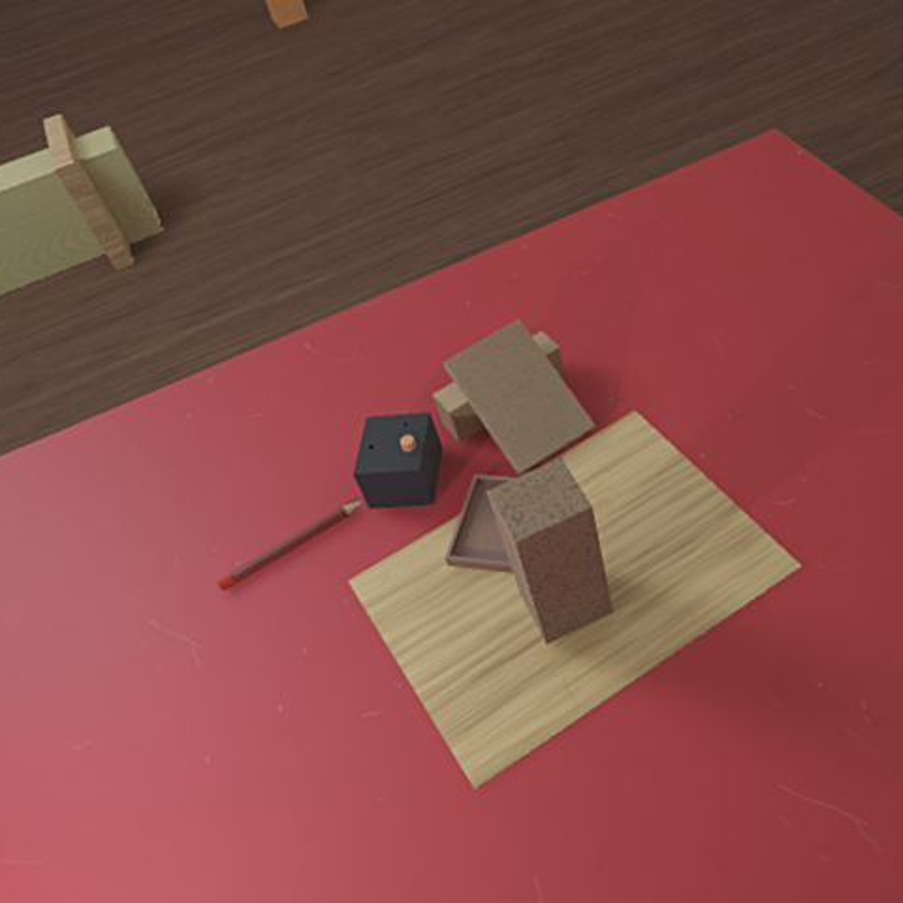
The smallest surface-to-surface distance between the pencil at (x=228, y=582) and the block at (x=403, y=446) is 0.7 centimeters.
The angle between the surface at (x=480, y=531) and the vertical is 90 deg.
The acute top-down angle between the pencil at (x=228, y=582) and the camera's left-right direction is 30 deg.
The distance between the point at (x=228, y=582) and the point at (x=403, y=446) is 19.3 centimeters.
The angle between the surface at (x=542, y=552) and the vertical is 0 deg.
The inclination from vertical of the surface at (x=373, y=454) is 89 deg.
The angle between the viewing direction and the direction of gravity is 44 deg.
